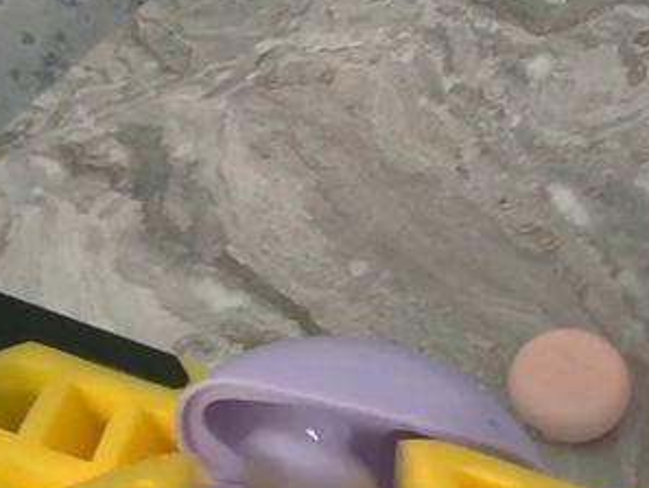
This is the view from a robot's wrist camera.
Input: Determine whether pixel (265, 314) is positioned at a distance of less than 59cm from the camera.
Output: Yes.
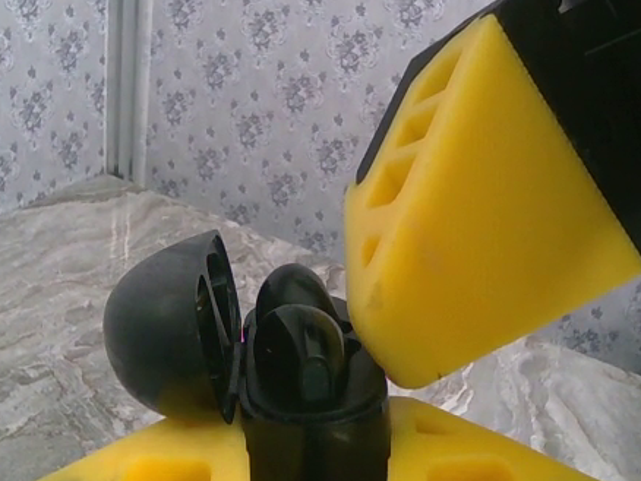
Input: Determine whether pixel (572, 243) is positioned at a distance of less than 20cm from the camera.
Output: Yes.
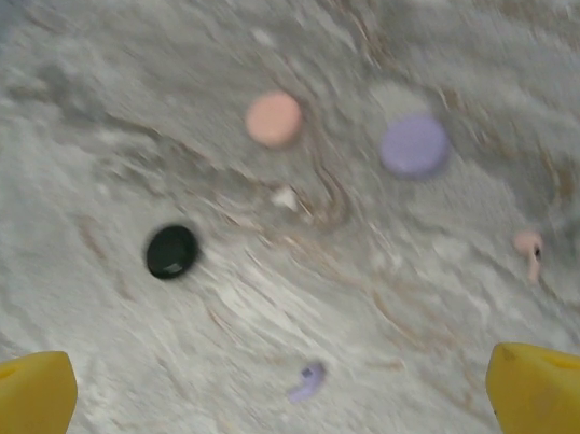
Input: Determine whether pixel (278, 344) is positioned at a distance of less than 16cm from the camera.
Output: No.
